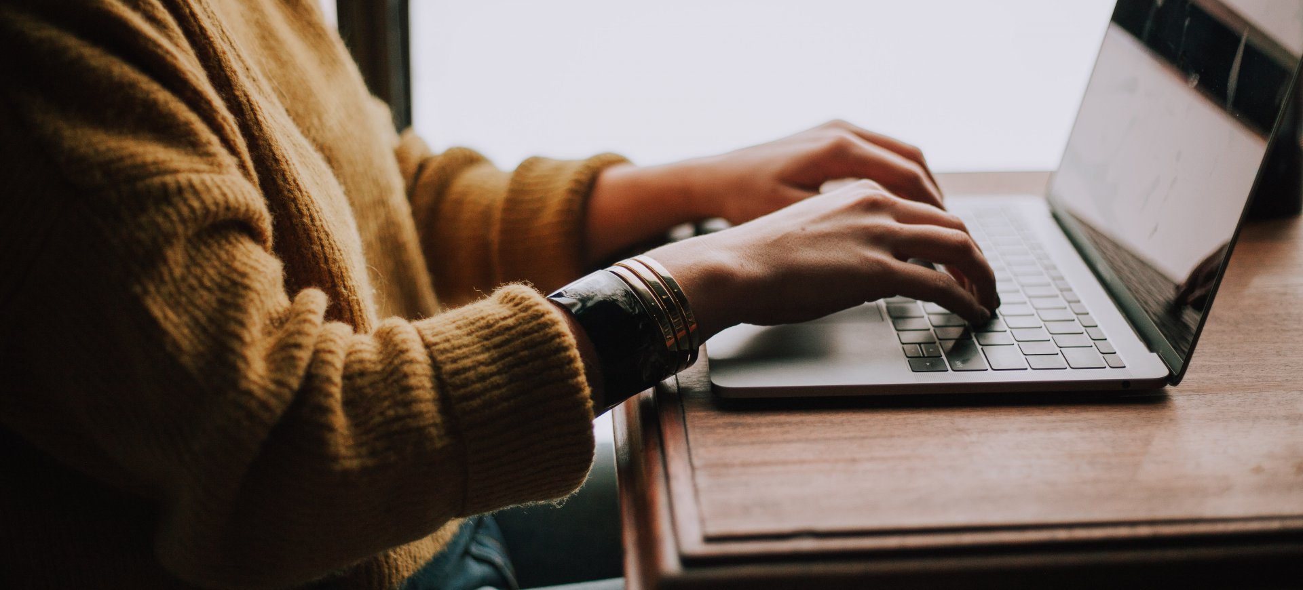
To fit around the bracelet at (634, 325), the fingers should spread 57 mm.
Physically, the ribbed cuff at (514, 397) is about 87 mm in length.
Between the bracelet at (634, 325) and the laptop keyboard, the lens is nearest to the bracelet.
